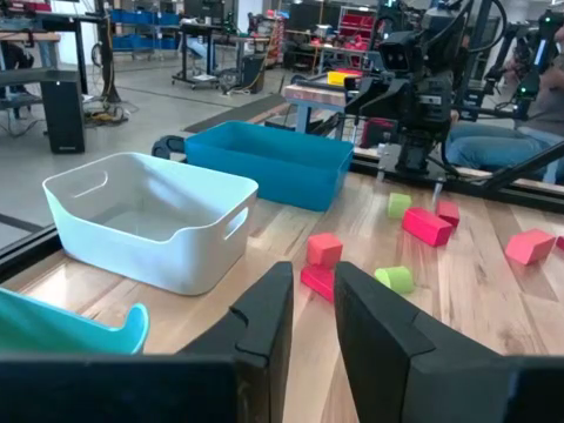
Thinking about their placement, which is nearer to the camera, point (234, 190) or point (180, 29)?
point (234, 190)

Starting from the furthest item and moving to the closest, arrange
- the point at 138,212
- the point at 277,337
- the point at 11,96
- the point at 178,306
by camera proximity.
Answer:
1. the point at 11,96
2. the point at 138,212
3. the point at 178,306
4. the point at 277,337

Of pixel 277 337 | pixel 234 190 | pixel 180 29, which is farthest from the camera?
pixel 180 29

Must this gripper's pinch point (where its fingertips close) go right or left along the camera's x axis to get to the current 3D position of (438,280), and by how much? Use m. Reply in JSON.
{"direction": "right", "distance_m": 0.170}

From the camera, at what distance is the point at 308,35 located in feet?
16.313

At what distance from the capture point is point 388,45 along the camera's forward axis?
21.13 inches

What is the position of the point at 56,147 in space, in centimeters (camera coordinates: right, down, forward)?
(-182.1, -51.7, 307.5)

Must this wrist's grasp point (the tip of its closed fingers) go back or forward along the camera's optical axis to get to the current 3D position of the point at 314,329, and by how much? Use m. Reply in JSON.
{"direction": "forward", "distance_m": 0.231}

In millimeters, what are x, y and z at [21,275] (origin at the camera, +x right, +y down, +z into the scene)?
(-254, 63, 370)

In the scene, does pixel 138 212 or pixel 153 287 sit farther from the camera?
pixel 138 212

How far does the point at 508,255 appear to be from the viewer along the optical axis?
50.5 centimetres

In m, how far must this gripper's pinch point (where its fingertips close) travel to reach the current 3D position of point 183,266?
0.261

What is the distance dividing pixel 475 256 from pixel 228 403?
0.528 metres

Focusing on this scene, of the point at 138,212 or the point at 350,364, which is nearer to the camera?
the point at 350,364

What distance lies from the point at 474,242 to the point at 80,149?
3293 millimetres

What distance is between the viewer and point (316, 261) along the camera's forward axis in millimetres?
425

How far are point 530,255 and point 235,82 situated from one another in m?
5.646

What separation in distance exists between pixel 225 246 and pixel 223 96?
17.909 ft

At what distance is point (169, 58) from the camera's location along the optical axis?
19.488 ft

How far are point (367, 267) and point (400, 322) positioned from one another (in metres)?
0.385

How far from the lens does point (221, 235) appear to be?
35.7 cm

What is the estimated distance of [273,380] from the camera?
60 millimetres

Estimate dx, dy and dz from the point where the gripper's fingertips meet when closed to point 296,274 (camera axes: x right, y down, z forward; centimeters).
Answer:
(0.5, 4.9, 30.7)

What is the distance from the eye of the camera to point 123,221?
477 mm

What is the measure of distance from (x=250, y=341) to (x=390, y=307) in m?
0.030

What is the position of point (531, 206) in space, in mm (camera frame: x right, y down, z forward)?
(445, -9, 671)

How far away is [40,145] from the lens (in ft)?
10.474
